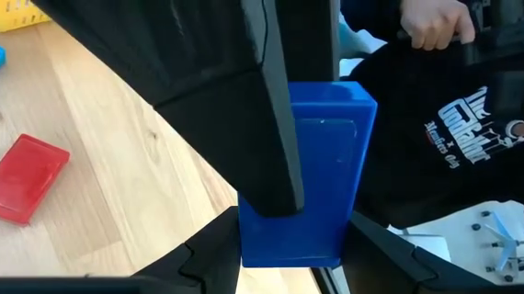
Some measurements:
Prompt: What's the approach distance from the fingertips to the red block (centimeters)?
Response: Around 10.0 cm

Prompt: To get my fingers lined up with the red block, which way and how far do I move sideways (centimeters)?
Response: 18.5 cm left

